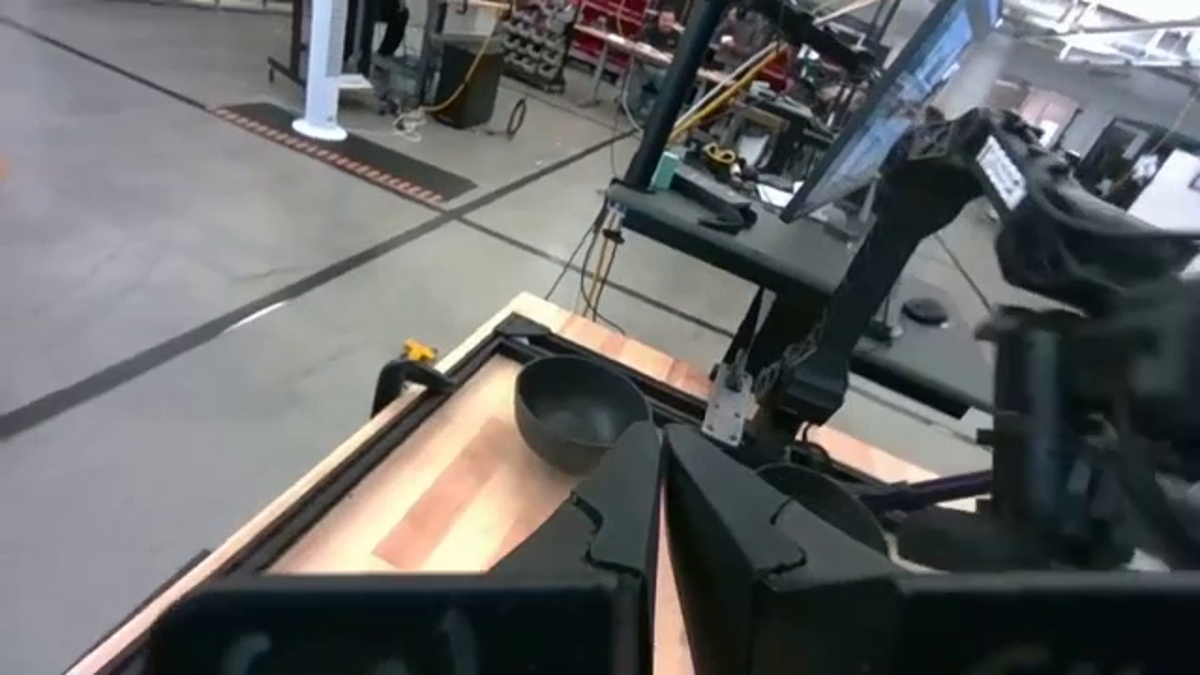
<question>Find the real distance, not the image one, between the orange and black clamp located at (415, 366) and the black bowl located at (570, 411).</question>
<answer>18 centimeters</answer>
